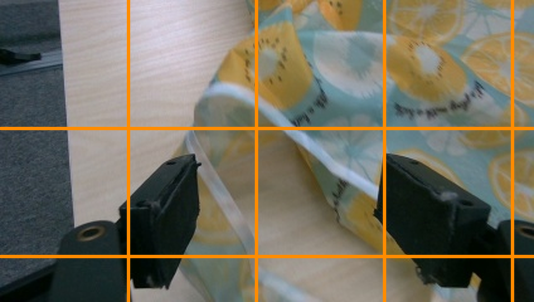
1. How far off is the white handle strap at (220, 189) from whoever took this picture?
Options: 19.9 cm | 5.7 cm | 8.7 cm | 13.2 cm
13.2 cm
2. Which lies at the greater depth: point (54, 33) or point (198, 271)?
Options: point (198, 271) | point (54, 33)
point (54, 33)
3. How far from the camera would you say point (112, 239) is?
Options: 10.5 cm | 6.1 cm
6.1 cm
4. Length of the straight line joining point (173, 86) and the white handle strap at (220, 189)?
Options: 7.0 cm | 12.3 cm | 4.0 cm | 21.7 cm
12.3 cm
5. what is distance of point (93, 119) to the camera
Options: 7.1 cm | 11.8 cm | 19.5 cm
19.5 cm
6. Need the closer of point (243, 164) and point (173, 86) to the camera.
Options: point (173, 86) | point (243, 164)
point (243, 164)
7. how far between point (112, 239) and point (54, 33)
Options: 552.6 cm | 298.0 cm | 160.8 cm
160.8 cm
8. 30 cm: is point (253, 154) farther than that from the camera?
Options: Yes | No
No
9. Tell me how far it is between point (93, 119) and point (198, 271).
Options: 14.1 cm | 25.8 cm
14.1 cm
